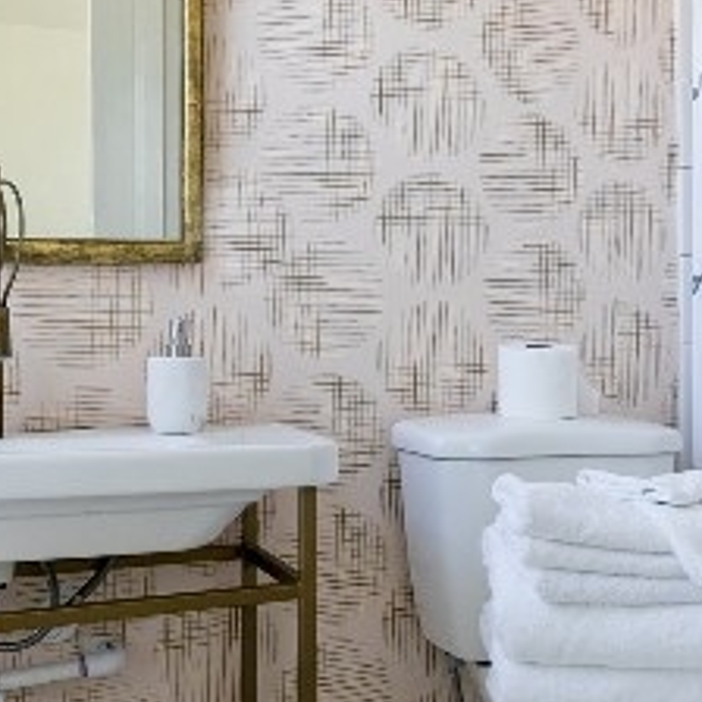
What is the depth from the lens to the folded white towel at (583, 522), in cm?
167.6
